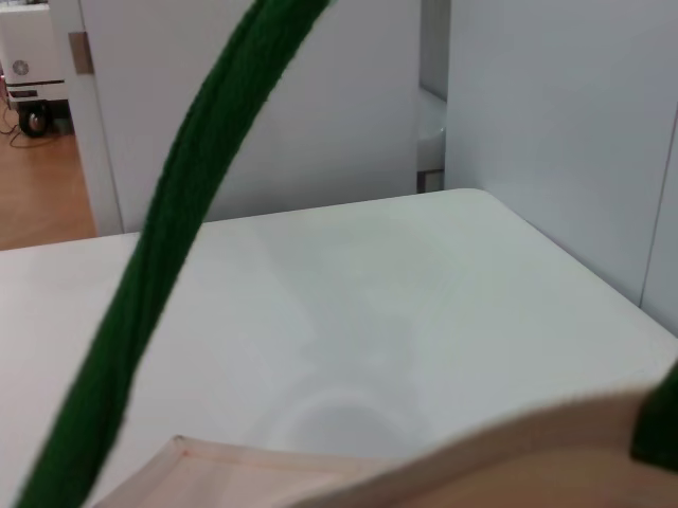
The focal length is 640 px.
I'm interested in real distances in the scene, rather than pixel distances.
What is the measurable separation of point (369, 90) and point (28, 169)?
2.17 m

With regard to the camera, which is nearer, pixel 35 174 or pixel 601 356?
pixel 601 356

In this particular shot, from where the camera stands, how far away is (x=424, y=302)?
574 millimetres

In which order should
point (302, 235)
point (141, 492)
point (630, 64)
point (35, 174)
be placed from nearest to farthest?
point (141, 492), point (630, 64), point (302, 235), point (35, 174)

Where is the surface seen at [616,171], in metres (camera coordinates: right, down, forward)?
(0.238, -0.074, 0.572)

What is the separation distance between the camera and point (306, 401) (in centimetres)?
46.3

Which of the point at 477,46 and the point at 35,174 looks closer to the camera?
the point at 477,46

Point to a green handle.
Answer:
(160,276)

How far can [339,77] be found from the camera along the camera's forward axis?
75.7cm

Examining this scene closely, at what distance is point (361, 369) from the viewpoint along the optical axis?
0.49 metres

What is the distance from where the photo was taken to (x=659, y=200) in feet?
1.73

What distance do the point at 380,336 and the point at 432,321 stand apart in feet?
0.16

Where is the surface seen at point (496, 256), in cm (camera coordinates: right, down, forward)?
(15.1, 0.1, 64.7)

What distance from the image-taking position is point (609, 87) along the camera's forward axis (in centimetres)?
56.1

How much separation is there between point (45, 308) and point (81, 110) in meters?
0.22

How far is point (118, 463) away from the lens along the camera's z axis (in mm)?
417

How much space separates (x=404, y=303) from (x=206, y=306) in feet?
0.59

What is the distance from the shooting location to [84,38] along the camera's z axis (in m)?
0.65
